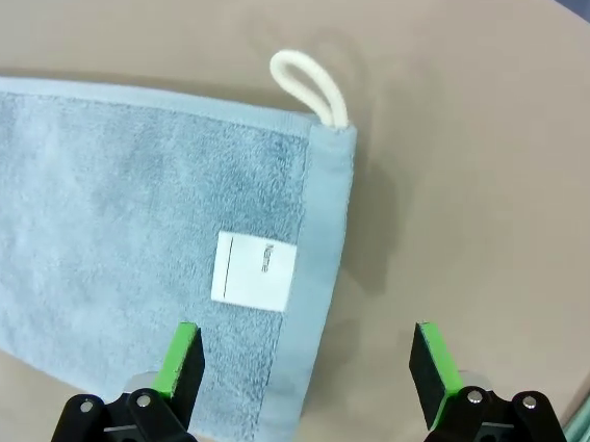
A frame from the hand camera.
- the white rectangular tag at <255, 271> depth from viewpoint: 16.6 cm.
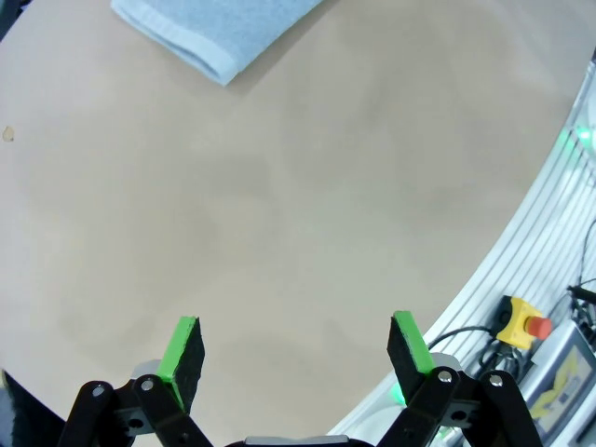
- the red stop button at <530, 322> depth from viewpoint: 46.9 cm.
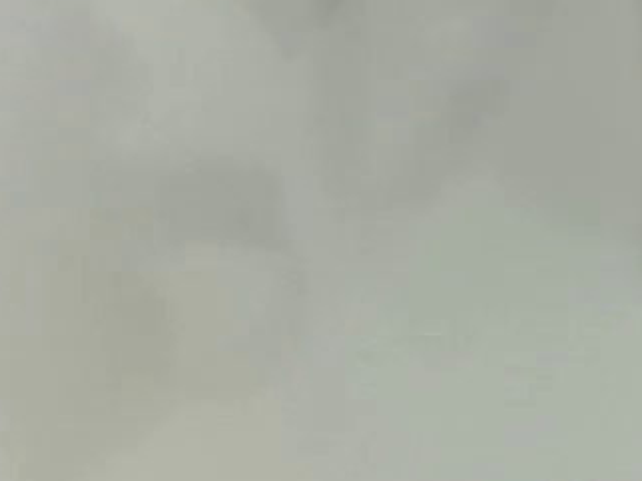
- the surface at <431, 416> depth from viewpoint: 32.1 cm.
